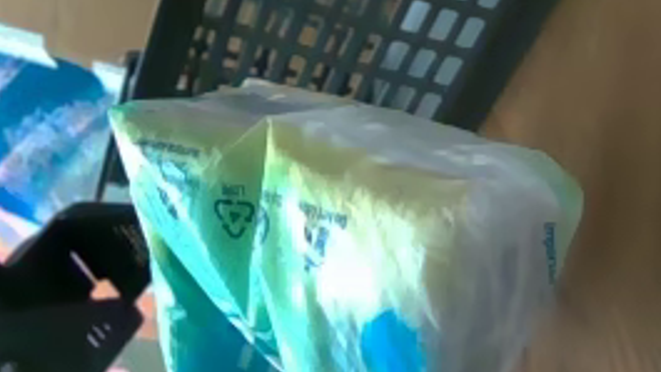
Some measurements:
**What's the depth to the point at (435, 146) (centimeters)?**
Roughly 9.0 cm.

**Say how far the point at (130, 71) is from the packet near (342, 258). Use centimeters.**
Roughly 56.1 cm.

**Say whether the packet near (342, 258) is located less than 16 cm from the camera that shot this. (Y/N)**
Y.

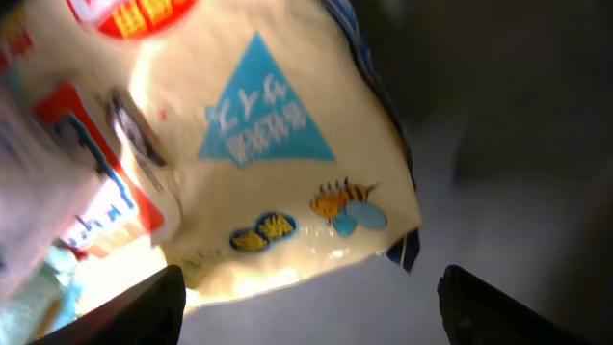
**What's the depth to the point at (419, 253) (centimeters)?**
Roughly 13.2 cm.

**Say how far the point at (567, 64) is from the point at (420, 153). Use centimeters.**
Roughly 5.7 cm.

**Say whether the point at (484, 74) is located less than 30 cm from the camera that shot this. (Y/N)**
Y.

